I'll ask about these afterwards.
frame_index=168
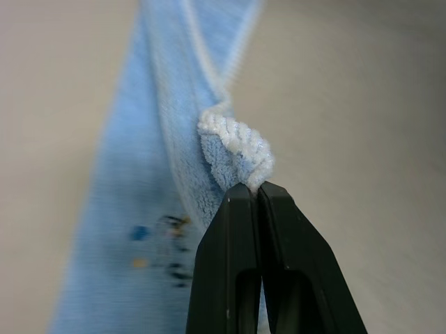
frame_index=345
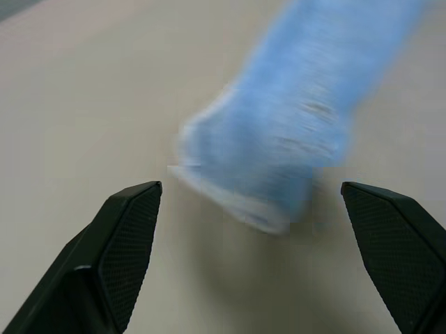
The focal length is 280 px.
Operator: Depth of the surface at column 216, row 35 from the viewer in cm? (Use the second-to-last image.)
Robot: 23.4
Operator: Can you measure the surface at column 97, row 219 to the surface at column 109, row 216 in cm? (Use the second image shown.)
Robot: 0.3
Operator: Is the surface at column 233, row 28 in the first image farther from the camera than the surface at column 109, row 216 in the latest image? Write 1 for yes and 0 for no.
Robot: 1
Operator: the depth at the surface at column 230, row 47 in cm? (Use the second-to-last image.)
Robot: 23.4
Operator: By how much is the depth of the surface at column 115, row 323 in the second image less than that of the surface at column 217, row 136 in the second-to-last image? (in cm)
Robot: 5.3
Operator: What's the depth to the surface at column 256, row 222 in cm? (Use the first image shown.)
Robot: 7.3
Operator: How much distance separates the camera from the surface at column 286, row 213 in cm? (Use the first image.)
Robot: 7.2
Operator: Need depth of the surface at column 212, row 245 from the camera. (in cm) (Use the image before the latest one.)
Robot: 6.7
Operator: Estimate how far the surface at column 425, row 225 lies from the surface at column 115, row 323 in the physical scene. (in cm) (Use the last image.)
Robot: 7.9
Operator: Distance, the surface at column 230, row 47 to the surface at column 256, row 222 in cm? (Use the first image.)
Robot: 20.0
